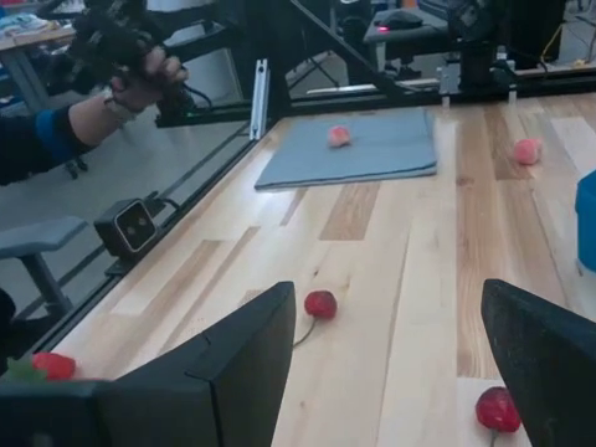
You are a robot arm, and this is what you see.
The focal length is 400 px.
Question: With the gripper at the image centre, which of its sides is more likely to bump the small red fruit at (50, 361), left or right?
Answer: left

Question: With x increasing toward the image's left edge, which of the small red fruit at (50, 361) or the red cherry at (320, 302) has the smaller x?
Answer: the red cherry

